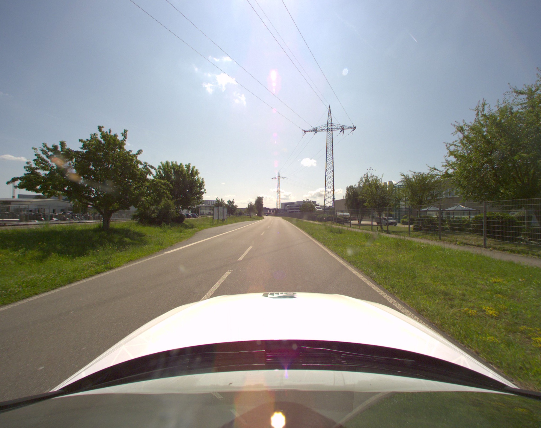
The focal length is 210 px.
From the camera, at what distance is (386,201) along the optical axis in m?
19.7

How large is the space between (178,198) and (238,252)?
18064 mm

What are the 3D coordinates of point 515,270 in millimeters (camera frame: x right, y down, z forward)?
(6016, 1357, 4935)

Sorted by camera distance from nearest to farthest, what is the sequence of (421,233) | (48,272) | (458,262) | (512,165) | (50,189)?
(48,272), (458,262), (512,165), (50,189), (421,233)

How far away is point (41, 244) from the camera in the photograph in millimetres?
8095

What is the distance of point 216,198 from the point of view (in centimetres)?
5516

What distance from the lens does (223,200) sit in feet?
189

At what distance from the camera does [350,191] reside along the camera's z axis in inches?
1770

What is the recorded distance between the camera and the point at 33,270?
575 cm

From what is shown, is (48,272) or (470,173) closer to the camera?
(48,272)

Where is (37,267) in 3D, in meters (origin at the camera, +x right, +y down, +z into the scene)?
(-6.61, 1.51, 6.12)

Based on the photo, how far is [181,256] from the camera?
7.87 meters

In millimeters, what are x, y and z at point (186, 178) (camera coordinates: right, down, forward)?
(-9226, -3782, 23134)

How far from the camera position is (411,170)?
1579 centimetres

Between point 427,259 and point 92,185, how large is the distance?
49.5 feet

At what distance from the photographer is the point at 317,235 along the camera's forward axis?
536 inches

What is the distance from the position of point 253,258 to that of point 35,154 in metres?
11.8

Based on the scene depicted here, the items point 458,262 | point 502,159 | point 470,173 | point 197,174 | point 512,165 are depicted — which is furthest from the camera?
point 197,174

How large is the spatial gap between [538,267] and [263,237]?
11361mm

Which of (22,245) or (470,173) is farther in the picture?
(470,173)

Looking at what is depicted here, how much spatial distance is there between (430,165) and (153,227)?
20417mm

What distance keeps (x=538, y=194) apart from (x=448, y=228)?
629cm

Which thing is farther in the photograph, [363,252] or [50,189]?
[50,189]
